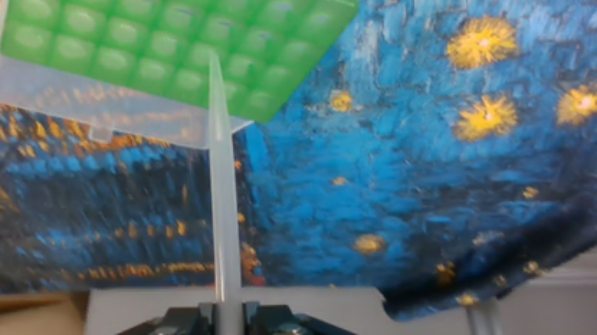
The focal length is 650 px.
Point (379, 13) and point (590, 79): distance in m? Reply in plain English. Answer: They're about 0.183 m apart.
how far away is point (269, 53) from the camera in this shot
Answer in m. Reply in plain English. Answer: The camera is 0.256 m from point (269, 53).
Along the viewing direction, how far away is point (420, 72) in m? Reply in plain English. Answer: It's about 0.486 m away.
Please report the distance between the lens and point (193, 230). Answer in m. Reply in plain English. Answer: Around 0.698 m.
